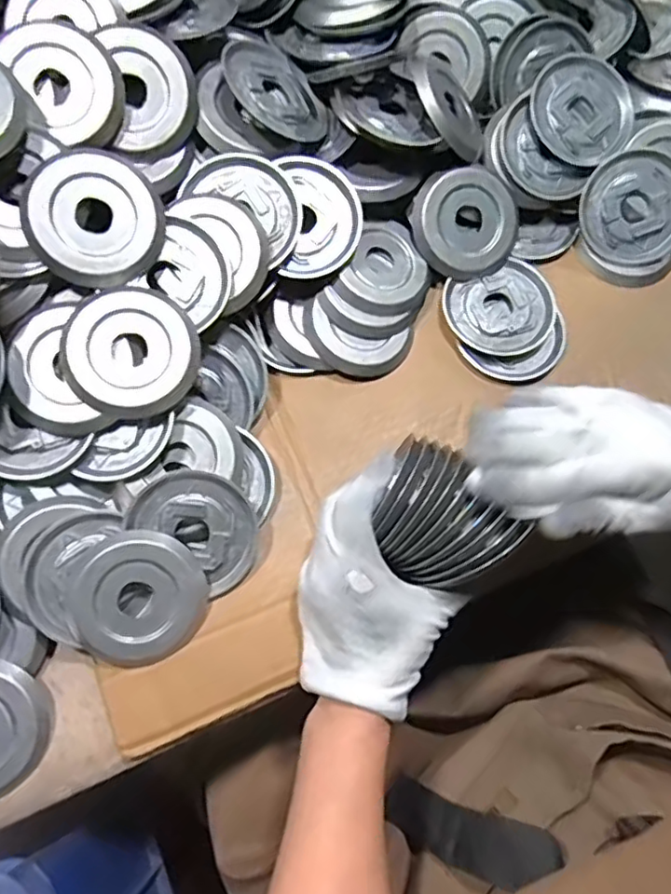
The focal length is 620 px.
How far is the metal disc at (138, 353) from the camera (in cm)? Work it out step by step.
Endpoints: (59, 353), (200, 353)
Physical span: about 9.0 cm
Apparent span = 200 - 59 = 141 px
Distance from the camera = focal length * physical span / apparent span = 620 * 9.0 / 141 = 39.6 cm
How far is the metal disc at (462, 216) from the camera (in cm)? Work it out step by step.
Endpoints: (462, 166), (462, 280)
Physical span: about 8.7 cm
Apparent span = 280 - 166 = 114 px
Distance from the camera = focal length * physical span / apparent span = 620 * 8.7 / 114 = 47.3 cm
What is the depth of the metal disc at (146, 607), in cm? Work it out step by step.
Endpoints: (65, 598), (208, 598)
Physical span: about 9.1 cm
Apparent span = 208 - 65 = 143 px
Distance from the camera = focal length * physical span / apparent span = 620 * 9.1 / 143 = 39.5 cm
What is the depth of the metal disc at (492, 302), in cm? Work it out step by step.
Endpoints: (441, 308), (557, 308)
Physical span: about 8.9 cm
Apparent span = 557 - 441 = 116 px
Distance from the camera = focal length * physical span / apparent span = 620 * 8.9 / 116 = 47.6 cm
